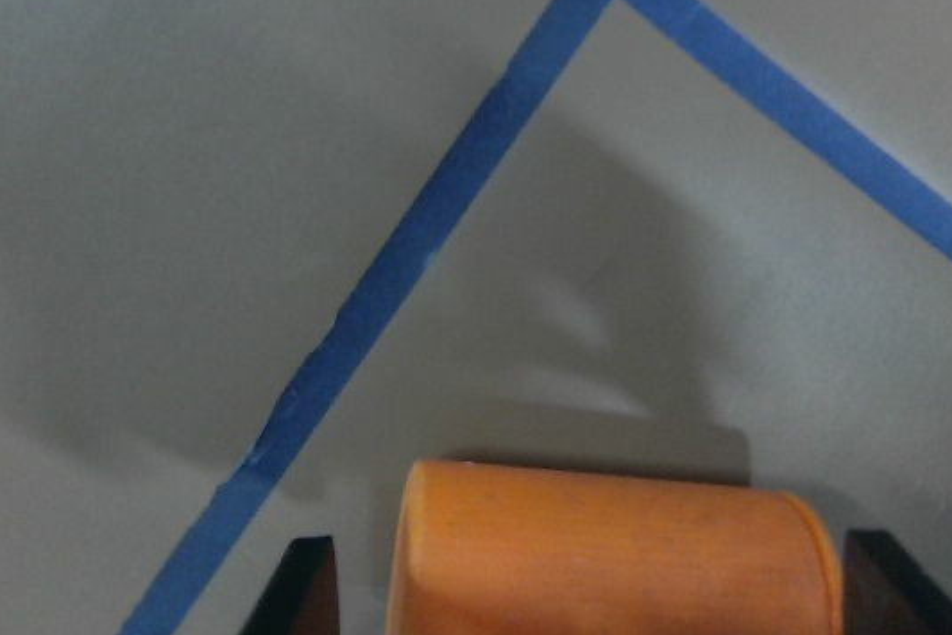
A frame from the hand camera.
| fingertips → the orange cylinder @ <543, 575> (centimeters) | 1.7 |
